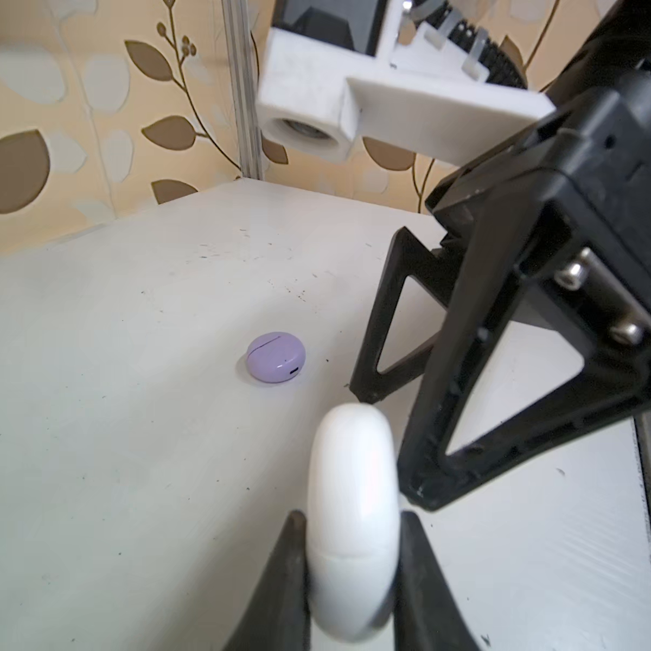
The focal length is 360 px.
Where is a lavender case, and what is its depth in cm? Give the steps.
Location: (274, 359)
Edge pixels: (246, 357), (305, 357)
Apparent size = 305 - 246 = 59 px
Real size ≈ 4.9 cm
Distance from the camera = focal length × real size / apparent size = 360 × 4.9 / 59 = 29.9 cm
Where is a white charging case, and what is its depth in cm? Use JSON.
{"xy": [355, 478], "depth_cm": 7.7}
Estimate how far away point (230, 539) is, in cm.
20.4
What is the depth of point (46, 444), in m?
0.248
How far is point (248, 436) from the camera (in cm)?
25.9
